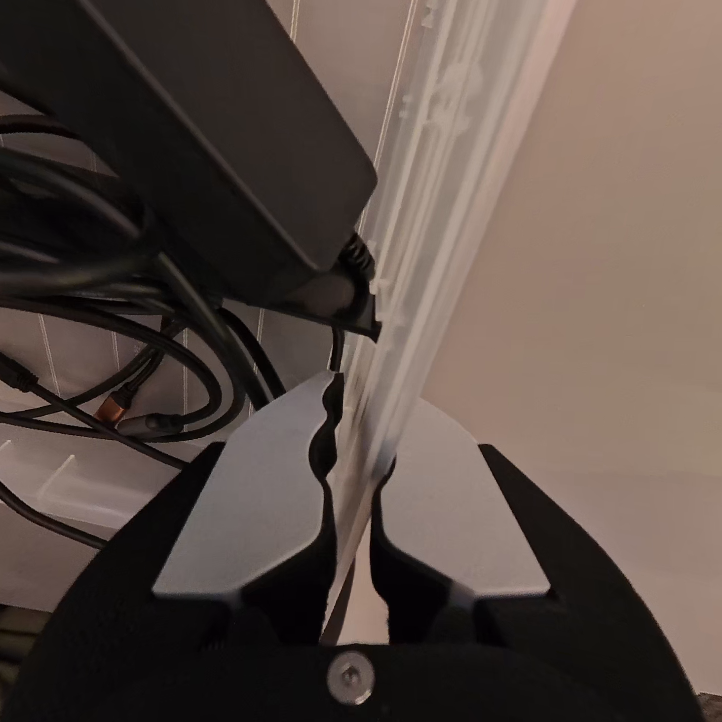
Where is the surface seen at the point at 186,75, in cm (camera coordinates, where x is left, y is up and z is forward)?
(2.7, 4.3, 6.5)

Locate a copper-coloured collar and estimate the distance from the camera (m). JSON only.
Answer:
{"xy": [113, 406], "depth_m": 0.198}

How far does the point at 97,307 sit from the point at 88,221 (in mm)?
28

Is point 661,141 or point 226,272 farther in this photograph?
point 661,141

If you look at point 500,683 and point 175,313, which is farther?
point 175,313

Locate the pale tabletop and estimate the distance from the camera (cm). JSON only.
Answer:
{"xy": [652, 285], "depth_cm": 16.4}

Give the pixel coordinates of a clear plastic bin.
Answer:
(437, 142)

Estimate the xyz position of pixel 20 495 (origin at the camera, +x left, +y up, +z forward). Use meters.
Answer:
(0.185, -0.074, 0.207)

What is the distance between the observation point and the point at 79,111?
0.068 meters

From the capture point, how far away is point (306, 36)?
0.138 metres

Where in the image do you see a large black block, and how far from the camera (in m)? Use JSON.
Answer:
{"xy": [171, 122], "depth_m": 0.065}

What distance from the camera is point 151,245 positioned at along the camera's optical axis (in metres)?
0.090

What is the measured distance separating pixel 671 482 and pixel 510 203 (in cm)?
17.6

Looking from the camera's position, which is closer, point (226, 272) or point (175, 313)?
point (226, 272)

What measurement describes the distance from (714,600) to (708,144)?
28.5 centimetres

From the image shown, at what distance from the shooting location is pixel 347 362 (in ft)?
0.503

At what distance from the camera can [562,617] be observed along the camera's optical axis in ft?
0.187

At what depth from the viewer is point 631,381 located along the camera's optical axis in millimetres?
184

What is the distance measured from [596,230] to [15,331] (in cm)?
26.0

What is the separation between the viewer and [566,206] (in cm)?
15.4

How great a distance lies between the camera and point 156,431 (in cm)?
18.3
